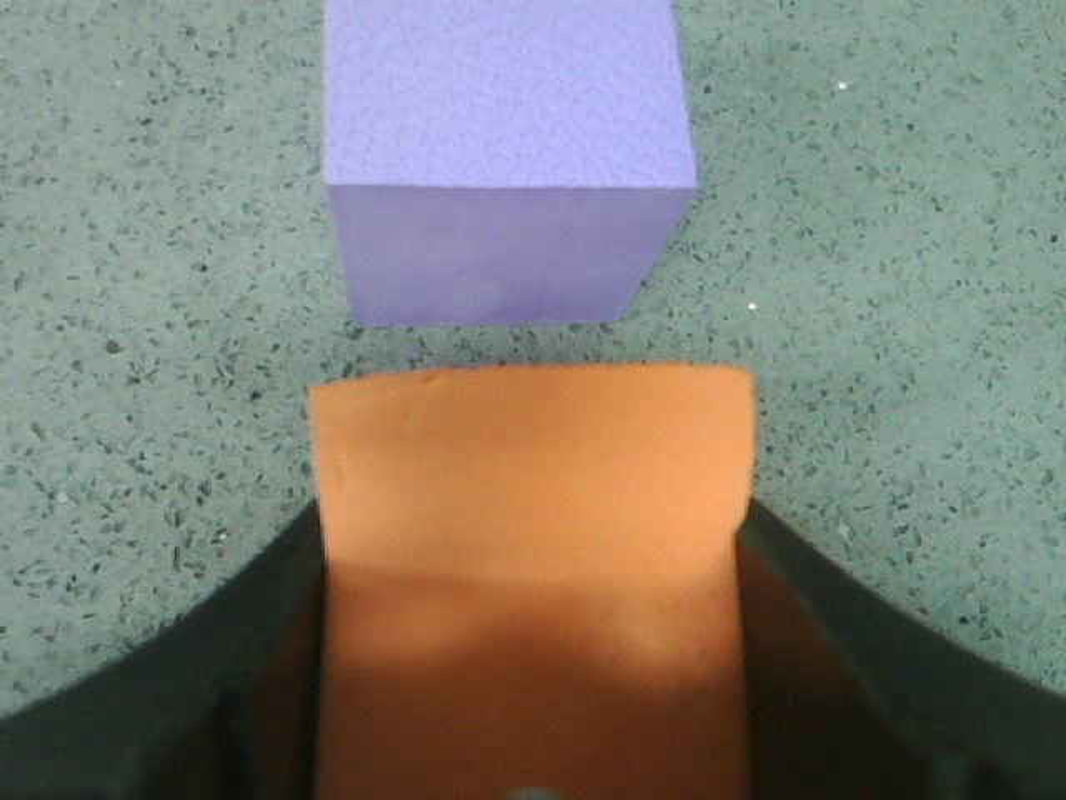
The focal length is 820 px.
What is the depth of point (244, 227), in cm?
18.3
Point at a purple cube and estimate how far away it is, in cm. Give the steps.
Location: (498, 149)
Endpoints: (325, 163), (695, 163)
Apparent span = 695 - 325 = 370 px
Actual span ≈ 5.7 cm
Distance = focal length × actual span / apparent span = 820 × 5.7 / 370 = 12.6 cm
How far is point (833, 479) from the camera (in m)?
0.181
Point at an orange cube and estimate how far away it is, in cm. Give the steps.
Location: (533, 499)
Endpoints: (327, 581), (738, 581)
Apparent span = 738 - 327 = 411 px
Actual span ≈ 4.8 cm
Distance = focal length × actual span / apparent span = 820 × 4.8 / 411 = 9.6 cm
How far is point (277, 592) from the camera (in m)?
0.088
